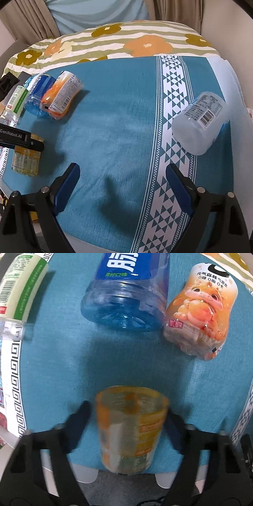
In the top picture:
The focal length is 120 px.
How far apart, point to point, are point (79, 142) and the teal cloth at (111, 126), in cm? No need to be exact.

6 cm

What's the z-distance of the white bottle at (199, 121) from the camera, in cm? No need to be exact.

About 11 cm from the camera.

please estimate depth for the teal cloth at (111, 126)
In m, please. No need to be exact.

It's 0.19 m away.

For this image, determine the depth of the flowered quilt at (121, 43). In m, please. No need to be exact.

That's 0.62 m.

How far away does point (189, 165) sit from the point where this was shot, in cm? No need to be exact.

That's 15 cm.

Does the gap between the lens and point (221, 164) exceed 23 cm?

no

